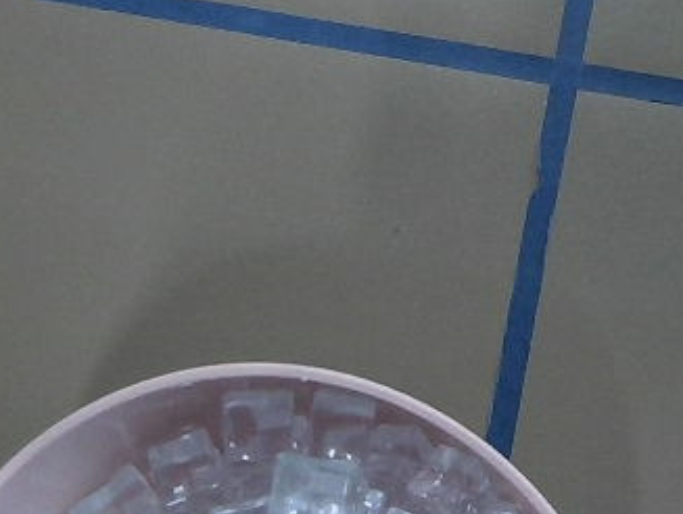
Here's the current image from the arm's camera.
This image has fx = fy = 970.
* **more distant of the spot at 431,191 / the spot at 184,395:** spot at 431,191
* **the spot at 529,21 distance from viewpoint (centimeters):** 34.9
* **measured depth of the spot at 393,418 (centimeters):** 29.1
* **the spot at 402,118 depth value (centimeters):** 35.7
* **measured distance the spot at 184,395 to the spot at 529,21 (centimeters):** 18.1
